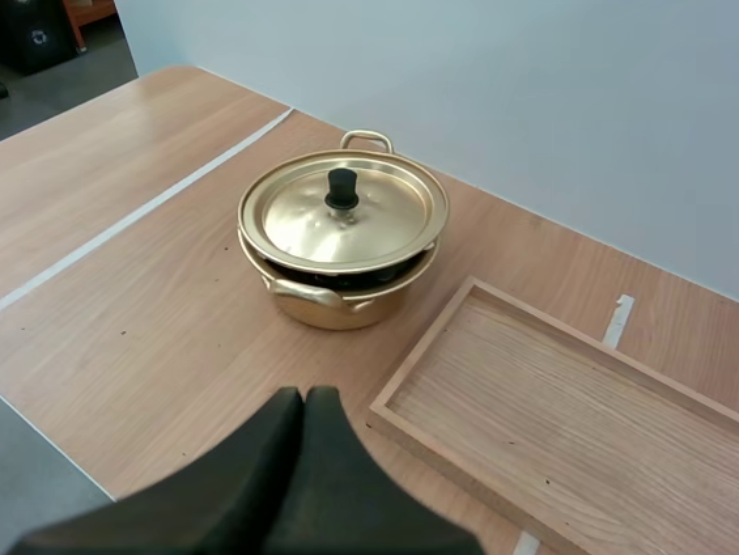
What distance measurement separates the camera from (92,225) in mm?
497

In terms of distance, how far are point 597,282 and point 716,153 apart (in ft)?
0.48

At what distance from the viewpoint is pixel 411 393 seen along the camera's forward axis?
15.19 inches

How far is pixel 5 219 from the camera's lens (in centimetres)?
49.5

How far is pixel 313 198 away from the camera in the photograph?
1.390ft

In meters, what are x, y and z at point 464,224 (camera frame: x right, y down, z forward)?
(0.100, -0.056, 0.532)

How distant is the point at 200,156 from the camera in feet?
1.91

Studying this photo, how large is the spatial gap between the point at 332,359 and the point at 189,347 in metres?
0.12

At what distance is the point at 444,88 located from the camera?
1.707 feet

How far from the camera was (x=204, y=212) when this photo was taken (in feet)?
1.70

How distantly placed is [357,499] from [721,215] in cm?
49.5

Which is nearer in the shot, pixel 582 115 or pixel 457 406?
pixel 457 406

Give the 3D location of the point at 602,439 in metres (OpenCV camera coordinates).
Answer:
(0.170, 0.118, 0.371)

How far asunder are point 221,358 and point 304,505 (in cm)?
36.0

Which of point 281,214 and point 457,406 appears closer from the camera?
point 457,406

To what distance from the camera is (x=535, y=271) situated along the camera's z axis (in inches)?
19.38

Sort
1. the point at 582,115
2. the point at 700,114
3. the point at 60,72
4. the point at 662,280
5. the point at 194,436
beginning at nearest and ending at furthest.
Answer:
the point at 194,436
the point at 700,114
the point at 582,115
the point at 662,280
the point at 60,72

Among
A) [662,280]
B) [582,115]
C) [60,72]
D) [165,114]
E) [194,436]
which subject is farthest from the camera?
[60,72]

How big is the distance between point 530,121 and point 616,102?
8.0cm

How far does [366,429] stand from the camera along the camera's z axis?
37.3 centimetres

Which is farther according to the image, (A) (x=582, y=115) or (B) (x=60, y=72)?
(B) (x=60, y=72)

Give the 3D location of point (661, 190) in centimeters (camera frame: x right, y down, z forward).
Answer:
(26.6, -7.9, 45.9)

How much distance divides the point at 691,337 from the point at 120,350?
1.600ft
